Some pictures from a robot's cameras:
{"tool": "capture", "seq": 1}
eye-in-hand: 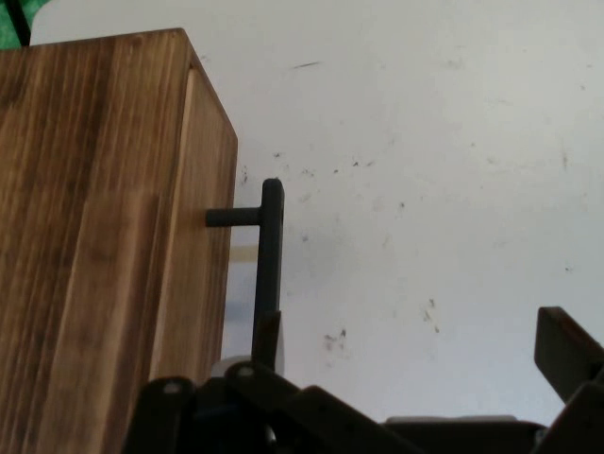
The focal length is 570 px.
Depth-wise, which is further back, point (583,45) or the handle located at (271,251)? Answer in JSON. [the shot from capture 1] {"answer": "point (583,45)"}
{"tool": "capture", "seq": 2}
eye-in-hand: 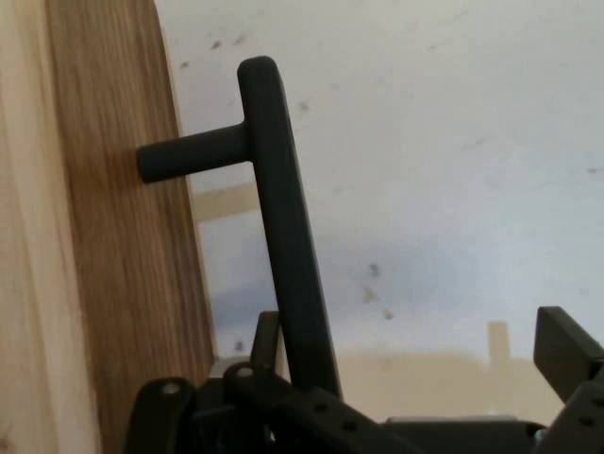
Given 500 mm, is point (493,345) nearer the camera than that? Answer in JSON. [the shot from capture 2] {"answer": true}
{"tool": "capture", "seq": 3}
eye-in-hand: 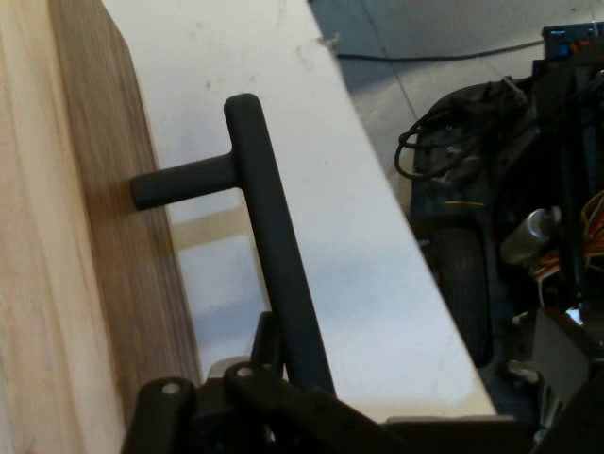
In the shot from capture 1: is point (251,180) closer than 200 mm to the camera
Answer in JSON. {"answer": false}
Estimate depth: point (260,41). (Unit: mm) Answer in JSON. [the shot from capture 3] {"answer_mm": 302}
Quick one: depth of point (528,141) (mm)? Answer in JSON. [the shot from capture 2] {"answer_mm": 250}
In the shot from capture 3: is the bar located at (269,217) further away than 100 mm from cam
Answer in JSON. {"answer": true}
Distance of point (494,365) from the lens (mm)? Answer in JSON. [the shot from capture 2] {"answer_mm": 238}
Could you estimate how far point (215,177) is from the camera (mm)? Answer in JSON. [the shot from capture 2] {"answer_mm": 272}
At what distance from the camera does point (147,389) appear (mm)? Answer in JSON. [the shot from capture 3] {"answer_mm": 120}
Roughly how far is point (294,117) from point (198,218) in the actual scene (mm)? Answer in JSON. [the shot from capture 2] {"answer_mm": 66}
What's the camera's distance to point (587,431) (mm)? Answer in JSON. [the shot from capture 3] {"answer_mm": 100}
